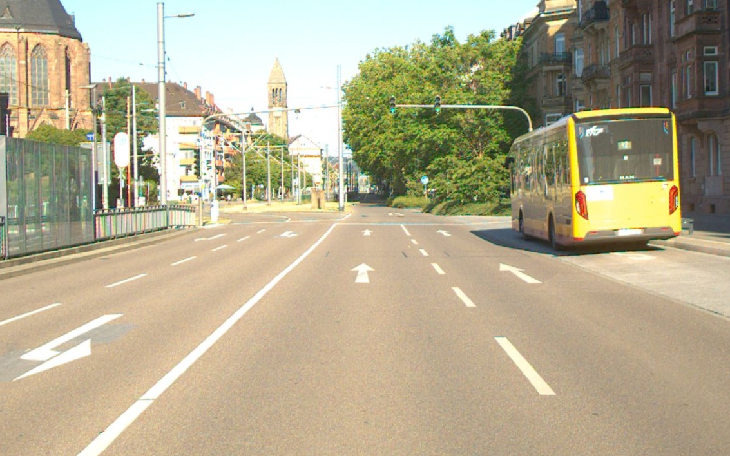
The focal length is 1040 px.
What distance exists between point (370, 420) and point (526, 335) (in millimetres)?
4265

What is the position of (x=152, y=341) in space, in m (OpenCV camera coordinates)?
(-2.24, 1.14, 11.10)

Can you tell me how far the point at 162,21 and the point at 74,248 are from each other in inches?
624

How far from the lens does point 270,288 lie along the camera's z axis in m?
16.7

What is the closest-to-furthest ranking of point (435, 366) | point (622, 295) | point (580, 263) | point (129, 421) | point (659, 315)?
point (129, 421), point (435, 366), point (659, 315), point (622, 295), point (580, 263)

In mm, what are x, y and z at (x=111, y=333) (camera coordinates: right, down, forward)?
(-2838, 1129, 11821)

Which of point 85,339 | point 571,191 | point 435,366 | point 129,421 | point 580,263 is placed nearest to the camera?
point 129,421

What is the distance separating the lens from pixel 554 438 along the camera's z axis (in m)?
6.57

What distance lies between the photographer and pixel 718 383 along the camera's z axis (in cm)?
833

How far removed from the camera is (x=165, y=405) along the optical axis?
7646mm

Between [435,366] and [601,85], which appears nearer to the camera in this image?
[435,366]

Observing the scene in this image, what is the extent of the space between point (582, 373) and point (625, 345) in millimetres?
1698

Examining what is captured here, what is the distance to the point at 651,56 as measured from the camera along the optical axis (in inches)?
2228

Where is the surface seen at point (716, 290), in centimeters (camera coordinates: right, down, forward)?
(527, 89, 1547)

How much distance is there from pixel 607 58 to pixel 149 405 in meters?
65.0

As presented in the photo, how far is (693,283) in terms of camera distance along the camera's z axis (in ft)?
54.3

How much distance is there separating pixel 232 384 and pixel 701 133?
43903mm

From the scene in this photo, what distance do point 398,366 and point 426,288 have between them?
7475mm

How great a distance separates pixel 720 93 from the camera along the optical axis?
150 feet

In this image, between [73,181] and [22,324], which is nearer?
[22,324]

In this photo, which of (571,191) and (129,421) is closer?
(129,421)

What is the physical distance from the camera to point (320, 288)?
1662 cm

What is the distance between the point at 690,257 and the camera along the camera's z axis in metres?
21.4
